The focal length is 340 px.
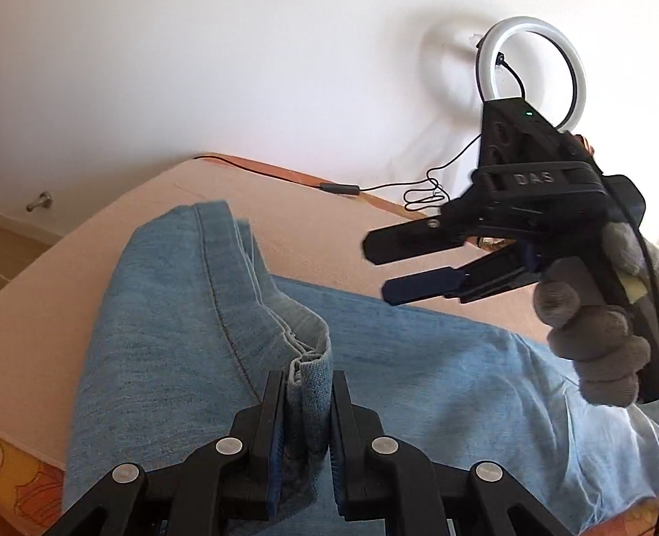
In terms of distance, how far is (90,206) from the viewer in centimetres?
68.8

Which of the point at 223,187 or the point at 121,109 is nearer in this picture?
the point at 223,187

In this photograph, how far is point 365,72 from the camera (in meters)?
0.558

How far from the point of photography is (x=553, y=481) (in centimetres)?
18.4

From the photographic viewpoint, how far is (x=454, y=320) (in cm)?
30.9

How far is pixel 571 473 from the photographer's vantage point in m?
0.191

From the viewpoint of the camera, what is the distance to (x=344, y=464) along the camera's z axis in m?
0.069

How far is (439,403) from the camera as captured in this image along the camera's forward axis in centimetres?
22.8

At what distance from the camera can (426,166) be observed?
64.8 cm

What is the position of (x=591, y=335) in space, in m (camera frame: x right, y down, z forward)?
(0.140, 0.032, 0.138)

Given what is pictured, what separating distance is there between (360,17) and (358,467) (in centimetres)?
66.9

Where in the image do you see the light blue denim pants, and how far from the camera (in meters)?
(181, 324), 0.172 meters

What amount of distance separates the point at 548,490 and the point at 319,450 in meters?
0.216

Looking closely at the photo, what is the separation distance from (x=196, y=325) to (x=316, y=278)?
6.76 inches

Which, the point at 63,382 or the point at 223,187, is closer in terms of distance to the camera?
the point at 63,382

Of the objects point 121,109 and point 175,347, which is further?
point 121,109

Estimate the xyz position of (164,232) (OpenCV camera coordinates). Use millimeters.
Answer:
(-120, -28, 229)

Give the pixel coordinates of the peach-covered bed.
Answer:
(54, 280)

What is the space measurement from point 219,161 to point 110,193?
33.9cm
